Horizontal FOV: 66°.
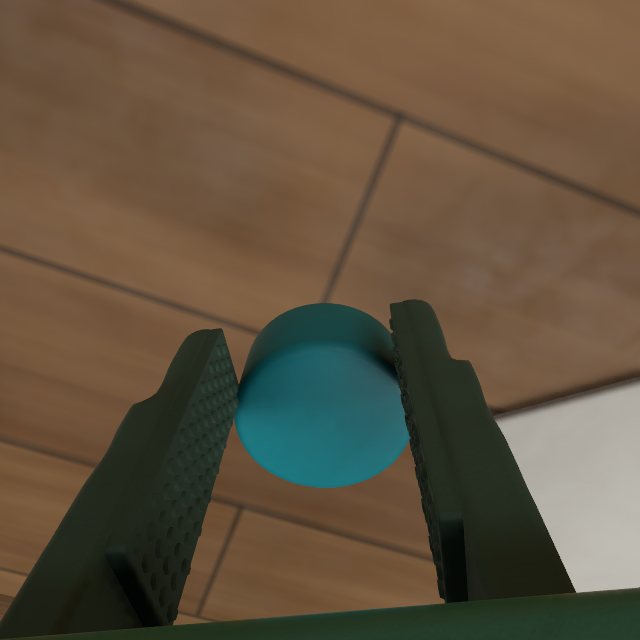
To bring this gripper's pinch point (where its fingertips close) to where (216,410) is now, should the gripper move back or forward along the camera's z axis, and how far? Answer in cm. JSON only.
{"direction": "back", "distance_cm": 2.6}

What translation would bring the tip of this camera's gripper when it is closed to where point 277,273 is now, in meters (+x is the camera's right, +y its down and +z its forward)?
(-0.018, -0.026, 0.091)

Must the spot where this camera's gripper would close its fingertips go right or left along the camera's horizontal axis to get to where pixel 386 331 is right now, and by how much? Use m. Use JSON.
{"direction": "right", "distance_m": 0.022}

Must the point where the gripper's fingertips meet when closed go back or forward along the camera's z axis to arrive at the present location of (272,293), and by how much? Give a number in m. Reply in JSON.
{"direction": "forward", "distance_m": 0.096}

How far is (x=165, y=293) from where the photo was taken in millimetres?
244

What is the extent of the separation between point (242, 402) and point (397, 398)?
0.04 metres

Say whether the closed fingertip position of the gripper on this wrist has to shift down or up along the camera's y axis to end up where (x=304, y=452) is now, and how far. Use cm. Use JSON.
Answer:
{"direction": "down", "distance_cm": 3.5}

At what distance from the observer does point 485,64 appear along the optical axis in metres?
0.20

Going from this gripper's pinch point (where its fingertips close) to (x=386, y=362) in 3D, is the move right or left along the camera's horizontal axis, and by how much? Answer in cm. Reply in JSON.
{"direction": "right", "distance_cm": 2.0}

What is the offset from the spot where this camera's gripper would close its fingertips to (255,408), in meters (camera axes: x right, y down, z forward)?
(-0.016, 0.021, -0.008)

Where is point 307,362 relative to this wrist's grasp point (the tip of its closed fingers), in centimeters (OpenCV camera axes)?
(-0.1, 0.8, -1.5)

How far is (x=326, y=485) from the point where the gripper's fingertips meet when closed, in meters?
0.05

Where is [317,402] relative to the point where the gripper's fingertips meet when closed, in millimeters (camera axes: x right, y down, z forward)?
(1, 19, -10)

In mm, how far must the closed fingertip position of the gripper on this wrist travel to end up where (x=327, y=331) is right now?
12

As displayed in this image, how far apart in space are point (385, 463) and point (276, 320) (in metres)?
0.05

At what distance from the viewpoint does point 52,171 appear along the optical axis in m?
0.22

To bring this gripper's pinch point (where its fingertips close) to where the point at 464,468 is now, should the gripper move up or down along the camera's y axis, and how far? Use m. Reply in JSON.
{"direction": "down", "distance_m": 0.018}

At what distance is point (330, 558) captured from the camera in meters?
0.33

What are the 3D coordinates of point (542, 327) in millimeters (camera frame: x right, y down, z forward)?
(111, 4, 246)

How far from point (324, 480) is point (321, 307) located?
0.05 metres
